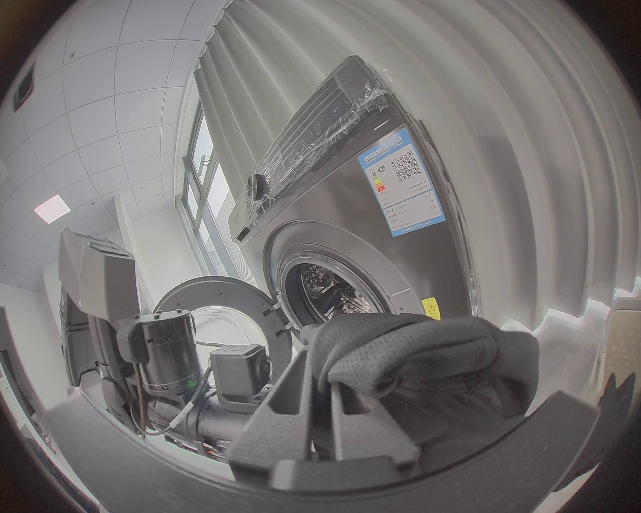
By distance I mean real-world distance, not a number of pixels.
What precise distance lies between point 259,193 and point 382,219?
0.833 ft

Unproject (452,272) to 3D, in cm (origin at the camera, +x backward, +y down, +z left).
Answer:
(-17.4, 2.0, -15.5)

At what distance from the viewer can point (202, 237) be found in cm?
315.9

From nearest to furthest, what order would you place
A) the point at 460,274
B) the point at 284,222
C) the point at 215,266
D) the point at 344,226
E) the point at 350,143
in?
the point at 460,274 < the point at 350,143 < the point at 344,226 < the point at 284,222 < the point at 215,266

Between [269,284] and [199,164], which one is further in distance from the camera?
[199,164]

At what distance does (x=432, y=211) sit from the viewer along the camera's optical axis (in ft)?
0.55

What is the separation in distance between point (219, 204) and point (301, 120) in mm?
2446

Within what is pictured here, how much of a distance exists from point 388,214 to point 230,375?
22.1 cm

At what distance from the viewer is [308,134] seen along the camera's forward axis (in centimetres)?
21.7

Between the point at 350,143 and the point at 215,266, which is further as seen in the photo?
the point at 215,266

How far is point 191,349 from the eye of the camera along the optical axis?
10.8cm

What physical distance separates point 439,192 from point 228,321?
0.55 m

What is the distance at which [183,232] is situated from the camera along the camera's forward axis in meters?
3.15

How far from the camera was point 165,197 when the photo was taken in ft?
8.93

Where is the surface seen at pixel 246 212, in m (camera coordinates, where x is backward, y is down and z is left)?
(-0.418, -0.111, 0.189)

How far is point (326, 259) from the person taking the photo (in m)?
0.31

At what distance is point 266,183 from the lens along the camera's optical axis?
0.32 m

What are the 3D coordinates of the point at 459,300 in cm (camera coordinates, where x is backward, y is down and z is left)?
(-17.8, 5.6, -17.4)

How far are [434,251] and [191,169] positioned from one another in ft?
11.06

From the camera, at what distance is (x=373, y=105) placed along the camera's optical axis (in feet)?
0.49

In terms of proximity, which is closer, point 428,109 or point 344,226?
point 344,226

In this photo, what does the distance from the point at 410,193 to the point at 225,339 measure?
556mm

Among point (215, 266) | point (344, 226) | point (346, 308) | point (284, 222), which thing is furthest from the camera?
point (215, 266)
